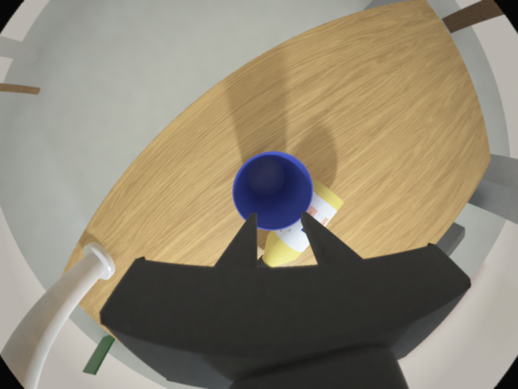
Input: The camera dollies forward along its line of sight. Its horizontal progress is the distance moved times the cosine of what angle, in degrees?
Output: 76
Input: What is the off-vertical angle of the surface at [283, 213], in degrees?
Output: 6
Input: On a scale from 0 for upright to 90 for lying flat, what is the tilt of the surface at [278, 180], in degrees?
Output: 90
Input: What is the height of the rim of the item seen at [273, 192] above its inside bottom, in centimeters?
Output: 9.6
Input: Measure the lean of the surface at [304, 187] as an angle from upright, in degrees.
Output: 5
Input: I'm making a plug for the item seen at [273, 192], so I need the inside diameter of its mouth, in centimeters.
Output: 7.6
